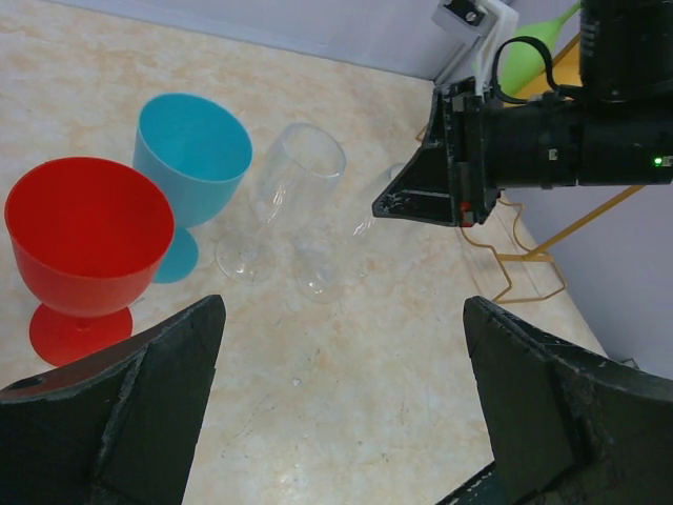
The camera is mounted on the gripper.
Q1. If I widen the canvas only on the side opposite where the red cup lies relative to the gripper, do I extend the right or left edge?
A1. Right.

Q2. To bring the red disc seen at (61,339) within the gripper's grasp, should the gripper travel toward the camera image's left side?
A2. Yes.

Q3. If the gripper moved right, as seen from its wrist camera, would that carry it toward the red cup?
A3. No.

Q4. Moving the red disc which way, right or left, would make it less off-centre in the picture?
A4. Right.

